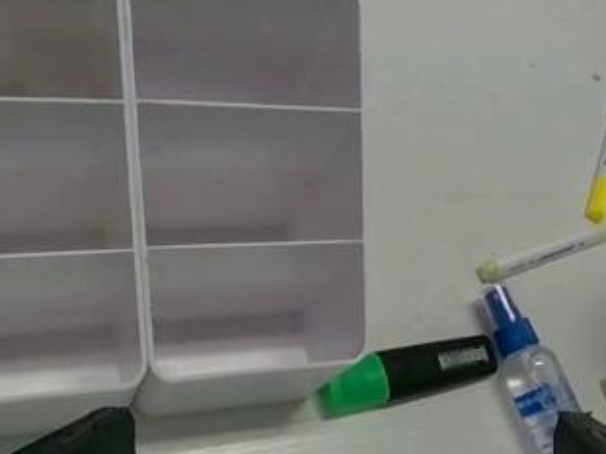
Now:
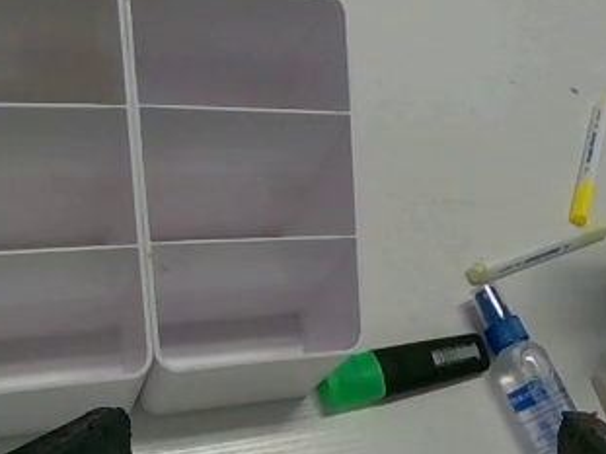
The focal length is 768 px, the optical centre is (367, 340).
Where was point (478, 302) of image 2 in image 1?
[488, 303]
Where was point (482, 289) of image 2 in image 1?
[492, 289]
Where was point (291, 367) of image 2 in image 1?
[292, 375]
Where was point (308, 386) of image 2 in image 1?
[310, 389]
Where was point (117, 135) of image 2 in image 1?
[114, 130]
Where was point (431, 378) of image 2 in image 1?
[437, 382]
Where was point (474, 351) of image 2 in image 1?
[482, 354]
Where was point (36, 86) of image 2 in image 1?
[29, 72]
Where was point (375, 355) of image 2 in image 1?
[379, 357]
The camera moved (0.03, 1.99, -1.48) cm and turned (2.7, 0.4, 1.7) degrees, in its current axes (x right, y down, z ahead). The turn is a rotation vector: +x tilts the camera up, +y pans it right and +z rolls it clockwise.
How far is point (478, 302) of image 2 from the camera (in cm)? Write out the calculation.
Same point in image 1: (488, 303)
Lens distortion: small
Without the rotation = (488, 303) rotated by (-2.7, -0.4, -1.7) degrees = (482, 336)
Shift in y = 336 − 302 = 34 px
Pixels from centre = 336 − 340 = -4 px
Depth = (focal length × move down − pixels from centre × move ahead) ÷ shift = (768 × 1.99 − (-4) × (-1.48)) ÷ 34 = (1528.32 − 5.92) ÷ 34 = 1522.4 ÷ 34 = 44.8 cm
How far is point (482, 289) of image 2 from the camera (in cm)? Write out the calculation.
Same point in image 1: (492, 289)
Lens distortion: small
Without the rotation = (492, 289) rotated by (-2.7, -0.4, -1.7) degrees = (485, 322)
Shift in y = 322 − 289 = 33 px
Pixels from centre = 322 − 340 = -18 px
Depth = (focal length × move down − pixels from centre × move ahead) ÷ shift = (768 × 1.99 − (-18) × (-1.48)) ÷ 33 = (1528.32 − 26.64) ÷ 33 = 1501.68 ÷ 33 = 45.5 cm
